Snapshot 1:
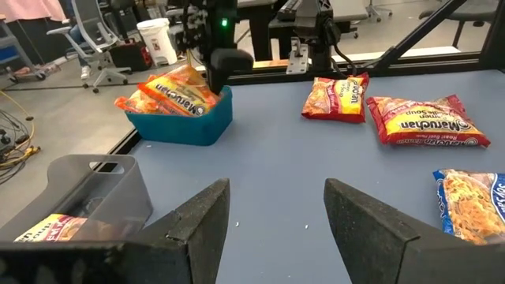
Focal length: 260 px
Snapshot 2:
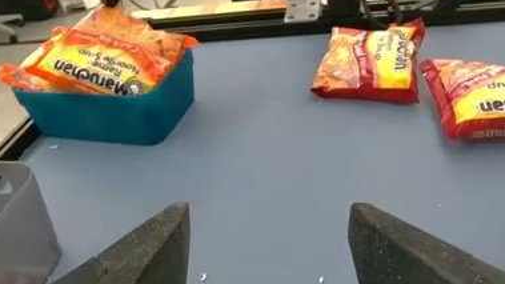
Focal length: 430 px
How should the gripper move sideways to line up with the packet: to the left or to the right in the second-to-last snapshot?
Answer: right
